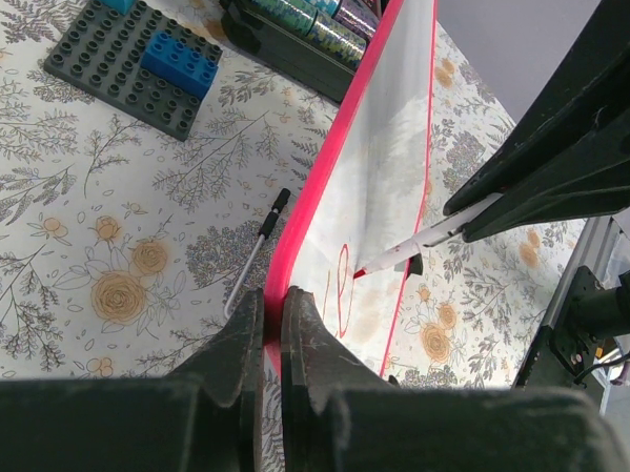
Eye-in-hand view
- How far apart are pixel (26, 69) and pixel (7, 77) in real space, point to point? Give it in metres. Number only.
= 0.017
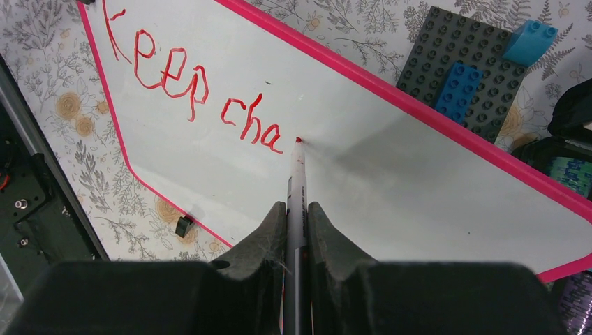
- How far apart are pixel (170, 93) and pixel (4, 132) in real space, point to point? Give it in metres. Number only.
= 0.389
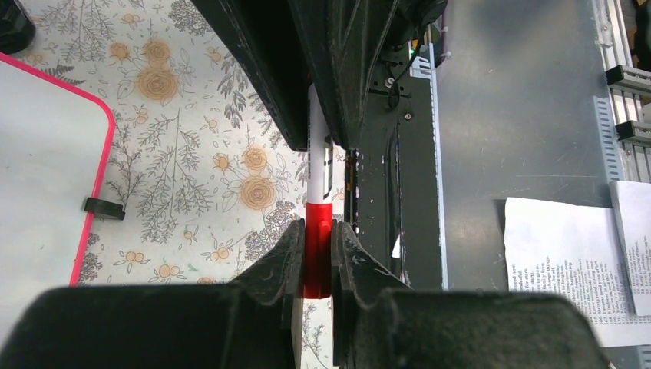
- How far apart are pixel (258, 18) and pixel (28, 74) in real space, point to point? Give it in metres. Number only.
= 0.287
